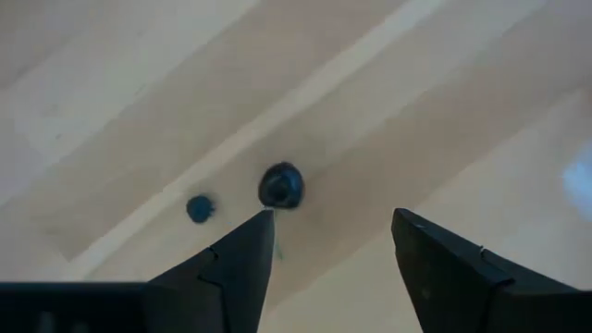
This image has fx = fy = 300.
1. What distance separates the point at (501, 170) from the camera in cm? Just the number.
17
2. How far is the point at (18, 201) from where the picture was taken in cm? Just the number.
16
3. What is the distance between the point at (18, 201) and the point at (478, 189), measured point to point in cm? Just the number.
25
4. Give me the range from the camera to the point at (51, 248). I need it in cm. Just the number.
16
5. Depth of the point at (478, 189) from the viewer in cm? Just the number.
17
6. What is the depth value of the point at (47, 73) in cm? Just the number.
15
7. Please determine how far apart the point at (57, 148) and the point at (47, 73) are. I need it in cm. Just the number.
4
